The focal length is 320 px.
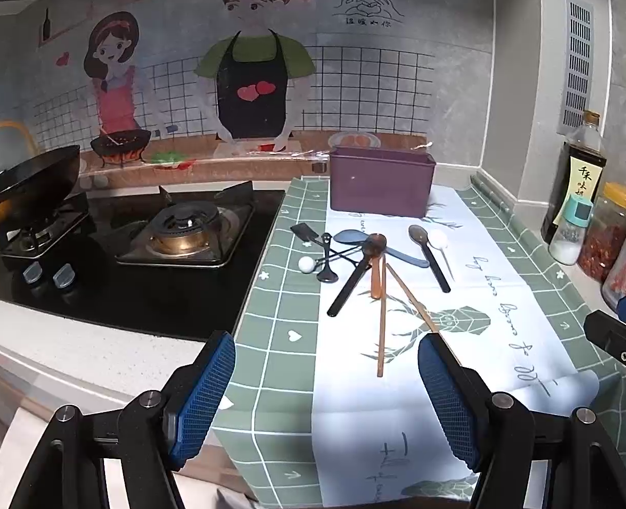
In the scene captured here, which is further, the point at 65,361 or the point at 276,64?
the point at 276,64

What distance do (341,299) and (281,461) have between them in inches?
7.76

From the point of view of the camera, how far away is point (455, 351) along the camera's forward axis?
298mm

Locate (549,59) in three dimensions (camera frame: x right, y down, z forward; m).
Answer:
(0.410, -0.342, 0.353)

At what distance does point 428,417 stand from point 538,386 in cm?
11.7

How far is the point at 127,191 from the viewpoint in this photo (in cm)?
72.2

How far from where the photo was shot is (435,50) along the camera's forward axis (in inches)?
21.22

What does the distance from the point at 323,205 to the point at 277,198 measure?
9.5 cm

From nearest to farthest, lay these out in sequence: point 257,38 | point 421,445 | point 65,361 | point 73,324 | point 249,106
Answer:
point 421,445 < point 65,361 < point 73,324 < point 257,38 < point 249,106

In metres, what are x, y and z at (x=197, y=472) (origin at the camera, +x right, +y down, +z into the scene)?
(-0.207, 0.382, 0.430)

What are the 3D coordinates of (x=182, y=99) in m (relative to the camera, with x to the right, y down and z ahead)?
(-0.312, -0.363, 0.636)

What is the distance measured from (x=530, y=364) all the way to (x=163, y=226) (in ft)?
1.78

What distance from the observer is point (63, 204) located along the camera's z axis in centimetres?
56.2

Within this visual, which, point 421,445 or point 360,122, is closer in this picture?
point 421,445

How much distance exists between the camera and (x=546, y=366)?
0.26 metres

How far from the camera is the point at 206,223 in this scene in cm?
47.2

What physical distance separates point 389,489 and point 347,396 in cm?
14.2

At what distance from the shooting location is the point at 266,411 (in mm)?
242

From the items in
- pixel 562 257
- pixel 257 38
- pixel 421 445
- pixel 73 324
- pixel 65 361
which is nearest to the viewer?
pixel 421 445

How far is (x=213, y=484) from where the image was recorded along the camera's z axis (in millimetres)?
445

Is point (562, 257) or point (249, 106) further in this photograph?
point (249, 106)

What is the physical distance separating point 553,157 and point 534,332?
14.53 inches

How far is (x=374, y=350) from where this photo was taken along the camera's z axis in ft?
1.01
